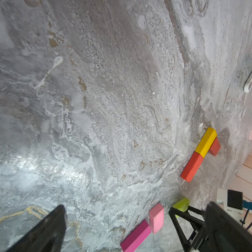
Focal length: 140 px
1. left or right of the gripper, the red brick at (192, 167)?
Should be right.
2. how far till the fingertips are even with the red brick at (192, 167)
The red brick at (192, 167) is 0.169 m ahead.
